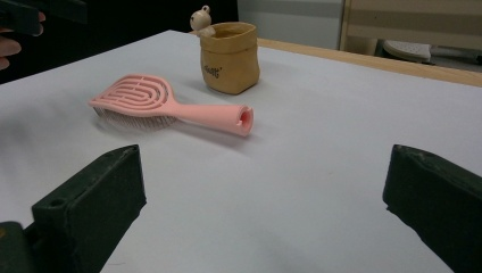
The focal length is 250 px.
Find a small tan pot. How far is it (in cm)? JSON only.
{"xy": [230, 66], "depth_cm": 31.2}
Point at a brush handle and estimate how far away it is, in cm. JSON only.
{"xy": [227, 117], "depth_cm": 23.9}
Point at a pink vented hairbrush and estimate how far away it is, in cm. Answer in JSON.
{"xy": [135, 104], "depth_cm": 28.7}
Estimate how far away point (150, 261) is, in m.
0.166
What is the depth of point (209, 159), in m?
0.240
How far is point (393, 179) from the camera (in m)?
0.077
